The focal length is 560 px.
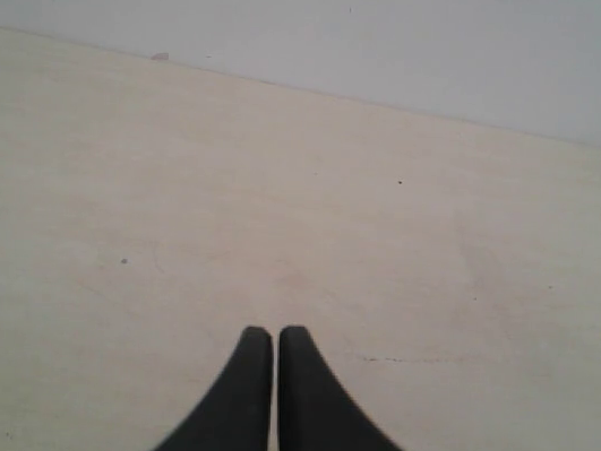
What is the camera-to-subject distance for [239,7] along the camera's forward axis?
0.616 meters

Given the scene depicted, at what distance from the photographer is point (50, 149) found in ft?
1.565

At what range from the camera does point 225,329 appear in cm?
35.6

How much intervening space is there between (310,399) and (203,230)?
352mm

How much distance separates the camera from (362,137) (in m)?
0.595

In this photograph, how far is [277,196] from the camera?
481 mm

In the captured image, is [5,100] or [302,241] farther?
[5,100]

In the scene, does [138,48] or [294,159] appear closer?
[294,159]

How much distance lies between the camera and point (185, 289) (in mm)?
376

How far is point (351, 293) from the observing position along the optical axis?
40.4 centimetres

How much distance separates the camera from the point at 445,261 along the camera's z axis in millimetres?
453

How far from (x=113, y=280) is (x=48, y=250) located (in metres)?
0.054

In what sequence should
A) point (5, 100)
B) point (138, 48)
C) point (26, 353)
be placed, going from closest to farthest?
1. point (26, 353)
2. point (5, 100)
3. point (138, 48)

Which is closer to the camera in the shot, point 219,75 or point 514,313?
point 514,313

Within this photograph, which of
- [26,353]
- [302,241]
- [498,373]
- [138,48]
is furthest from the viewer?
[138,48]

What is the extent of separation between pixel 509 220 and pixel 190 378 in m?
0.333

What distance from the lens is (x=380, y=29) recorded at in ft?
1.997

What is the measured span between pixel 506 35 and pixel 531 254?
0.827 ft

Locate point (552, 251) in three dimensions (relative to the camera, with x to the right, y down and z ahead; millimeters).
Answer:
(217, 22, 492)

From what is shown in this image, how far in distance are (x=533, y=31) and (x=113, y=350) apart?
517mm

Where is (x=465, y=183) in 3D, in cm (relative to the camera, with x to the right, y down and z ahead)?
(16.3, -4.1, 55.5)

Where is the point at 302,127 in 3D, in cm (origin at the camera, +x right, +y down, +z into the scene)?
(0.2, -10.5, 59.0)

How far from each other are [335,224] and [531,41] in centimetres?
31.5
